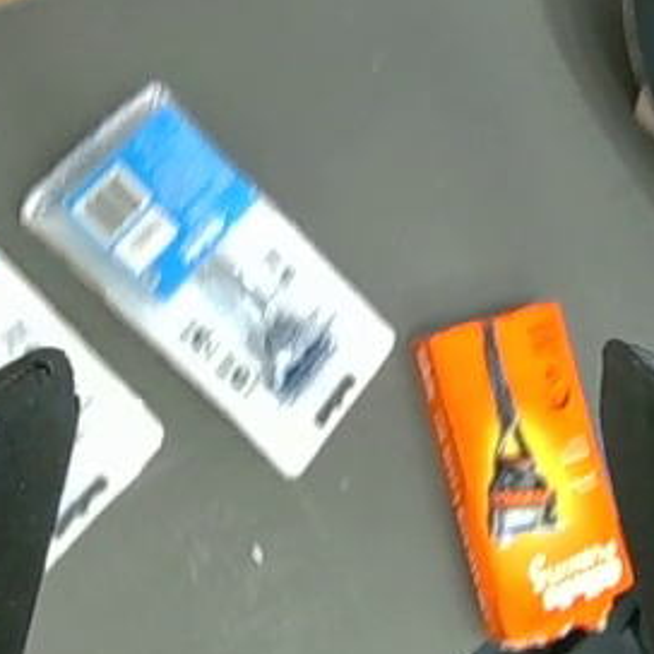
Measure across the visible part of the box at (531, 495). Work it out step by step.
Real size ≈ 18.2 cm
Opposite edges: (485, 322), (568, 631)
Size in the image = √((568 - 485)² + (631 - 322)²) = 320 px
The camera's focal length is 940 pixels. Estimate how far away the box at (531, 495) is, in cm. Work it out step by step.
Distance = focal length · real size / size in the image = 940 · 18.2 / 320 = 53.5 cm
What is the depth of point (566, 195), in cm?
63.3
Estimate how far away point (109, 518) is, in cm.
44.4
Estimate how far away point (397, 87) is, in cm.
58.2
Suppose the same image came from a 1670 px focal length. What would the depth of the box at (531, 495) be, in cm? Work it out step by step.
Distance = focal length · real size / size in the image = 1670 · 18.2 / 320 = 95.0 cm
